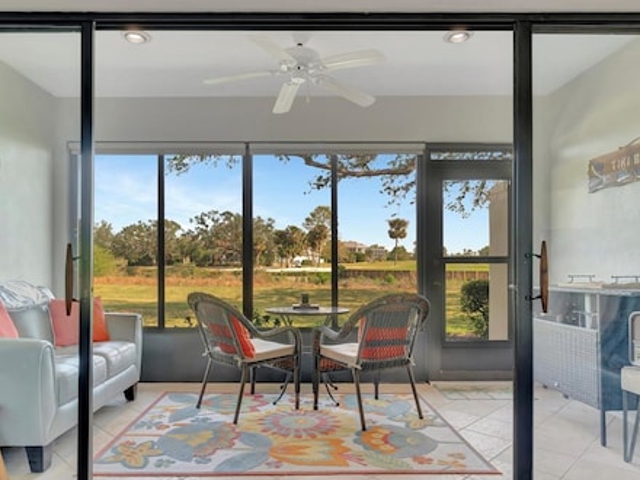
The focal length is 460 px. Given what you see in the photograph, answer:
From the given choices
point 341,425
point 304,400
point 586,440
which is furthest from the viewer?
point 304,400

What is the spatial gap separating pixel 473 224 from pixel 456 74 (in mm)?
1447

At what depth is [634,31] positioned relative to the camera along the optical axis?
7.24ft

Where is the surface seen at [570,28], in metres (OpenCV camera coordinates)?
(1.13, -0.95, 2.18)

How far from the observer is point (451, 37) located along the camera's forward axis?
10.9ft

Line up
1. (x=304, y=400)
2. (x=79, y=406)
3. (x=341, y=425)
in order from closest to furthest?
(x=79, y=406), (x=341, y=425), (x=304, y=400)

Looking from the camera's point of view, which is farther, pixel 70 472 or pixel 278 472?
pixel 278 472

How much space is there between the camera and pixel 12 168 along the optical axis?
95.4 inches

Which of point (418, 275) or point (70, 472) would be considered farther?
point (418, 275)

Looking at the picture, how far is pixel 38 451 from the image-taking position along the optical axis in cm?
222

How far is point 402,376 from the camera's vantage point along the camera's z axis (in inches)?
176

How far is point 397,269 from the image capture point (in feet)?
15.7

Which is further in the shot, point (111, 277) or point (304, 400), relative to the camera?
point (111, 277)

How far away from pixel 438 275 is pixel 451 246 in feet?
1.05

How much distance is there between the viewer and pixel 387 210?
4808mm

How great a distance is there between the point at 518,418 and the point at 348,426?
4.69 feet

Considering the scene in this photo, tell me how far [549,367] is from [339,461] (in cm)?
126

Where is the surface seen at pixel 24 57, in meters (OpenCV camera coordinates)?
(-1.47, -0.91, 2.29)

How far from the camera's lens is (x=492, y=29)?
7.28 ft

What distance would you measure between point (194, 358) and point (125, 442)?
1579 mm

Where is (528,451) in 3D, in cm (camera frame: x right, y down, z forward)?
(93, 95, 207)

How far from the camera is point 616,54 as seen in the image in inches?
92.6

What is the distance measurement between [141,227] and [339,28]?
3.23 m
